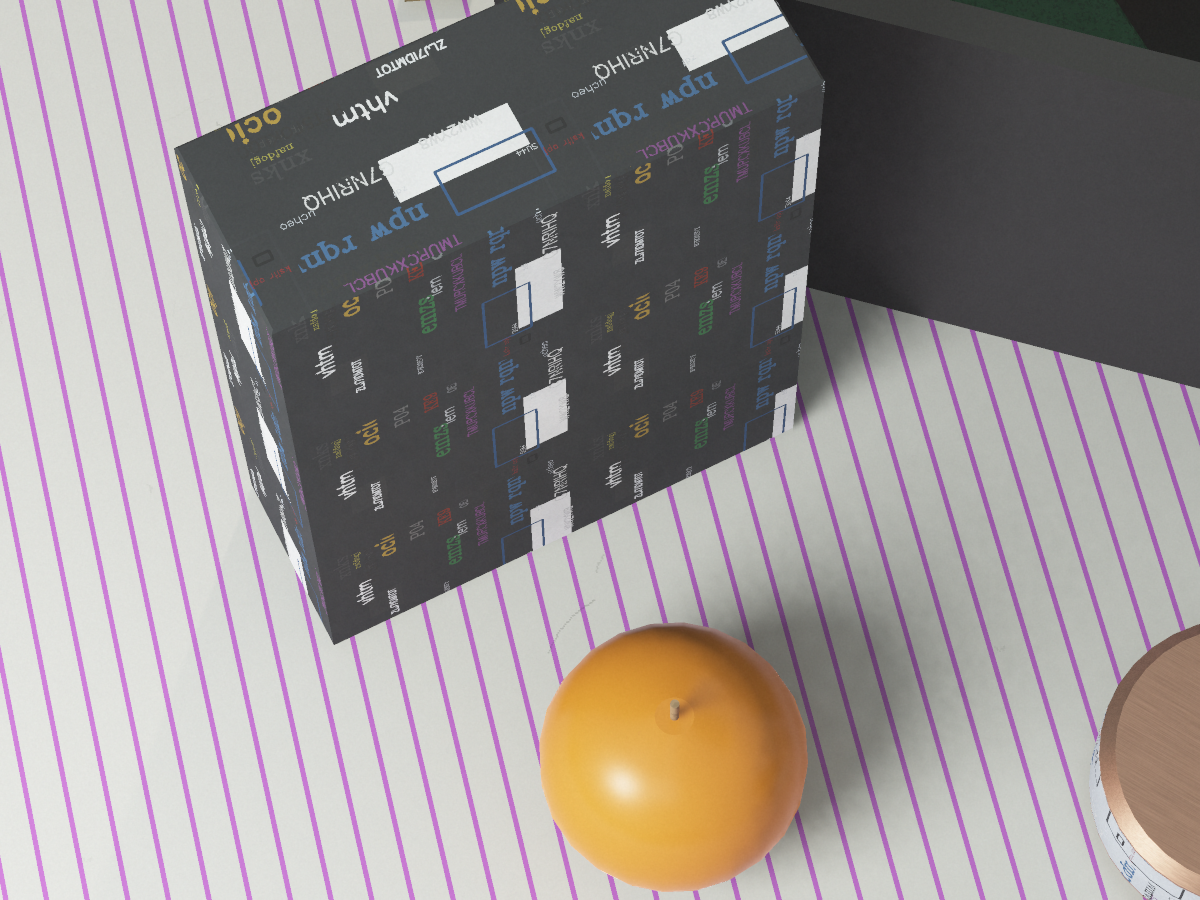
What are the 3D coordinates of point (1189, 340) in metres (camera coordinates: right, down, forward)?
(0.172, -0.032, 1.156)

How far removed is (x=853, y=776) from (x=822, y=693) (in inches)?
1.05

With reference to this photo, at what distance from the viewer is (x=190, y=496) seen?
3.846ft

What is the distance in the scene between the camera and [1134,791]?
1.097 meters

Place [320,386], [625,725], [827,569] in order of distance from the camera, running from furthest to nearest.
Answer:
[827,569], [625,725], [320,386]

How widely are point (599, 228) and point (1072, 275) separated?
202 mm

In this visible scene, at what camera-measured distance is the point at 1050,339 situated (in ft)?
3.878

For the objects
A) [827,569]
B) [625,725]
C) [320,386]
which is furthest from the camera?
[827,569]

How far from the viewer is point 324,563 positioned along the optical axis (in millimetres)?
1095

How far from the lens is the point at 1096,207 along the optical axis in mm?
1098

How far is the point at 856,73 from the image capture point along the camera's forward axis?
106.9 centimetres

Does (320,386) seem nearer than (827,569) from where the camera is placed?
Yes

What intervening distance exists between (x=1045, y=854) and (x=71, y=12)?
401 millimetres

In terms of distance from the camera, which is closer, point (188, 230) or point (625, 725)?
point (625, 725)

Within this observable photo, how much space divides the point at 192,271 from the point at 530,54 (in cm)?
24.7

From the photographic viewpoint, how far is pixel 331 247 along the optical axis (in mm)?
962

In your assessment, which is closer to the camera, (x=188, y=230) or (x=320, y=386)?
(x=320, y=386)

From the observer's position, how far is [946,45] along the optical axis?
3.415 feet

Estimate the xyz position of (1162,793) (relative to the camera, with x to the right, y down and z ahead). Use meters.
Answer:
(0.156, 0.095, 1.097)

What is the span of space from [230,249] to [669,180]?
0.365ft

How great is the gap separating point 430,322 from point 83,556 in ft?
0.705

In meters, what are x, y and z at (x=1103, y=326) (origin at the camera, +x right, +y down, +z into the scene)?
(0.148, -0.036, 1.164)

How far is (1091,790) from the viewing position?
3.690 ft
